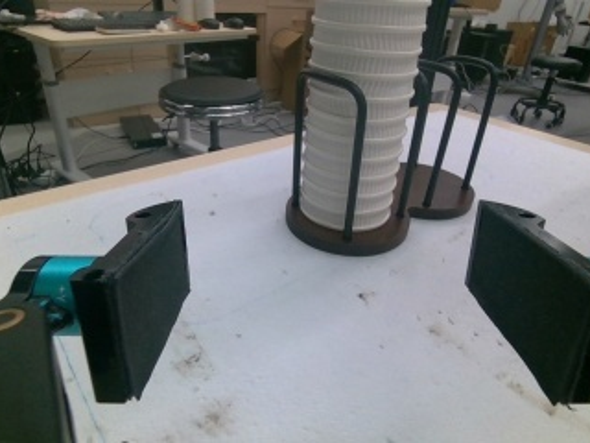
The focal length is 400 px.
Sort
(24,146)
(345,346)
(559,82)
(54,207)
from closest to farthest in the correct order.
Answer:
(345,346) < (54,207) < (24,146) < (559,82)

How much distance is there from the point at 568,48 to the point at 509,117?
1.948 metres

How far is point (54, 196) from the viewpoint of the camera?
364mm

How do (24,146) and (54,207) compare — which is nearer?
(54,207)

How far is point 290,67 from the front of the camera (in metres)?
2.758

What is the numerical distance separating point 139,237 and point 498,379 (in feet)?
0.722

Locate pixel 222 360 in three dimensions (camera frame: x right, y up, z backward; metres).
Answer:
(-0.040, -0.077, -0.222)

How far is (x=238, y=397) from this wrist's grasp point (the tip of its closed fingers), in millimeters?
127

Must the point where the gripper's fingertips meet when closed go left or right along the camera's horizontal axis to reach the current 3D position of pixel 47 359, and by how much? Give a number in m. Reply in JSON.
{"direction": "left", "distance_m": 0.041}

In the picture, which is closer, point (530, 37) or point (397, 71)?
point (397, 71)

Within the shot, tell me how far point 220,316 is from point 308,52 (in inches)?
102.71

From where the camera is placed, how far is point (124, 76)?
1743 mm

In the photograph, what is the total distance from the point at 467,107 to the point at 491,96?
10.451 ft

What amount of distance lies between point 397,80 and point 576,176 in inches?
13.87

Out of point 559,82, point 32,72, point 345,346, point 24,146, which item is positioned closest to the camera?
point 345,346

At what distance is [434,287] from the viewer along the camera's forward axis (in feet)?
0.942

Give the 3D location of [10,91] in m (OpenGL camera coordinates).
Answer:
(-1.600, 0.730, -2.222)

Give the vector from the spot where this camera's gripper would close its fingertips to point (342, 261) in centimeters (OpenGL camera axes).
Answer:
(2.7, -2.3, -19.3)

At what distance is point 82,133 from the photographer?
7.310 feet

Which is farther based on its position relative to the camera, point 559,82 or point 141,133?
point 559,82

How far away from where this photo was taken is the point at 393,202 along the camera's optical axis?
36.6 cm

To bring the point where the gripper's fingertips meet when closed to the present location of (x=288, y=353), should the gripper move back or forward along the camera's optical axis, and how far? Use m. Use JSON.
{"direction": "forward", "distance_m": 0.116}

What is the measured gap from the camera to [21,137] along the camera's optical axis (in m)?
2.161

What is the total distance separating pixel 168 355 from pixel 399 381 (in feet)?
0.419

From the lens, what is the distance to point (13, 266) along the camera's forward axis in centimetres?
27.9

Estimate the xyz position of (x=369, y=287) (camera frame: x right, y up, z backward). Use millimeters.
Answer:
(53, -46, -283)

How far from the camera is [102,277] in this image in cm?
6.3
